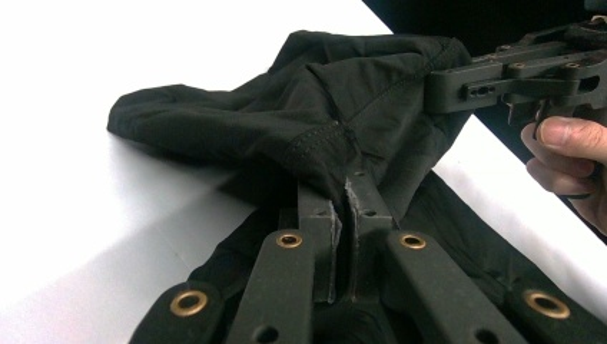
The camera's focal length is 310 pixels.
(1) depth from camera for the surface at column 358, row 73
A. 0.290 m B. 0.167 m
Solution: B. 0.167 m
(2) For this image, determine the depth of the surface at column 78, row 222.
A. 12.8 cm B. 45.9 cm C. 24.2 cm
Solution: A. 12.8 cm
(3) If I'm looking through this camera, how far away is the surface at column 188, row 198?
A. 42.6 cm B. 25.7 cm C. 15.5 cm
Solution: C. 15.5 cm
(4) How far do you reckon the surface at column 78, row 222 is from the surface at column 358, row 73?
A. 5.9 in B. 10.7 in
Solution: A. 5.9 in
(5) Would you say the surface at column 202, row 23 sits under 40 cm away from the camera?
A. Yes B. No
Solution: A. Yes
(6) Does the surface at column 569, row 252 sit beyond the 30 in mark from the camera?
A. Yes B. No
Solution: B. No
